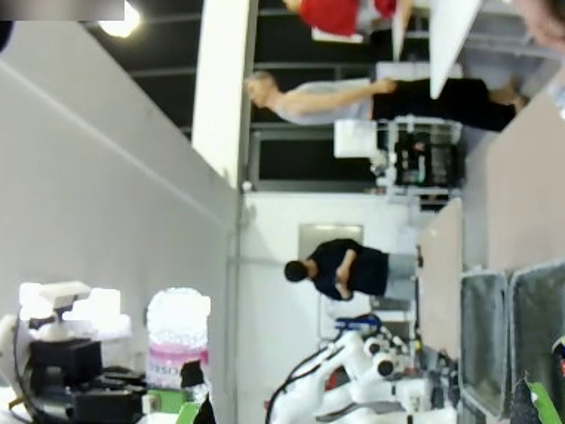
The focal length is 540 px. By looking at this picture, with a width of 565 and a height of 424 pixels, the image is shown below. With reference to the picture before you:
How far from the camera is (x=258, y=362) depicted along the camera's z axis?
578.6 cm

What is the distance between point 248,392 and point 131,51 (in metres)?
4.396

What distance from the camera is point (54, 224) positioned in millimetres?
2593

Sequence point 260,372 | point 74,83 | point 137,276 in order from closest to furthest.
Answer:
1. point 74,83
2. point 137,276
3. point 260,372

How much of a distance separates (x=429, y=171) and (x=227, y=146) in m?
2.394

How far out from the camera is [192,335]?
49.7cm

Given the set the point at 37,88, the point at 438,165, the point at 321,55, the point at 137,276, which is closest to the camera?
the point at 37,88

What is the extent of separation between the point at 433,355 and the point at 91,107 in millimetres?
2251

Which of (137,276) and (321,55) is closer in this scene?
(137,276)

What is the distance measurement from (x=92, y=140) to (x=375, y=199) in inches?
141.62

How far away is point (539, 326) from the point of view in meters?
0.616

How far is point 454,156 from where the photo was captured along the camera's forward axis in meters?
4.977

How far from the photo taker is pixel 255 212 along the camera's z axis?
6112mm

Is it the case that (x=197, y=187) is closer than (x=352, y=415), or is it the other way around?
(x=352, y=415)

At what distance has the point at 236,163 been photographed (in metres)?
6.169

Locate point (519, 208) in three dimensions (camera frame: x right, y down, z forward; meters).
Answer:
(0.407, -0.012, 0.876)

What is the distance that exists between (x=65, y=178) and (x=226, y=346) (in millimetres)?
3359

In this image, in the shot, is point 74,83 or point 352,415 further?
point 74,83

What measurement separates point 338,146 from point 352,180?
68.8 centimetres

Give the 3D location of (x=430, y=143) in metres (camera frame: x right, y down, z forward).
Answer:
(1.401, -0.674, 5.032)

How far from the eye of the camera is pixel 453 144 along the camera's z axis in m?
5.000

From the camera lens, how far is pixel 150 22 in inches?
262.49

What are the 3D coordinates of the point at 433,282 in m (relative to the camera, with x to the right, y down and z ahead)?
(0.663, 0.306, 2.311)
